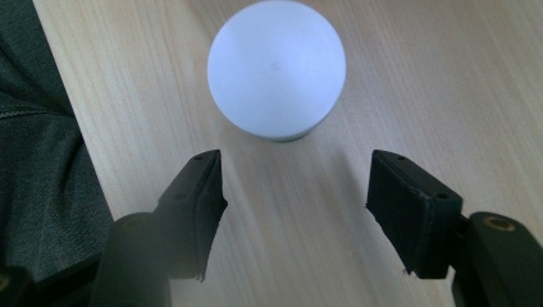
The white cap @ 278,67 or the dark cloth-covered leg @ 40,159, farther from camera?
the dark cloth-covered leg
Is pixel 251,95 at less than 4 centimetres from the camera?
no
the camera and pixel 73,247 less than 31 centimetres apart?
yes
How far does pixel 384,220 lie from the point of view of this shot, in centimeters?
approximately 8.9 centimetres
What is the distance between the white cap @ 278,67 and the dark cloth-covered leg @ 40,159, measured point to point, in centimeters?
approximately 23.1 centimetres
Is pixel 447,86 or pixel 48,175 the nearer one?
pixel 447,86
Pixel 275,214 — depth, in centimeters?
approximately 13.5 centimetres
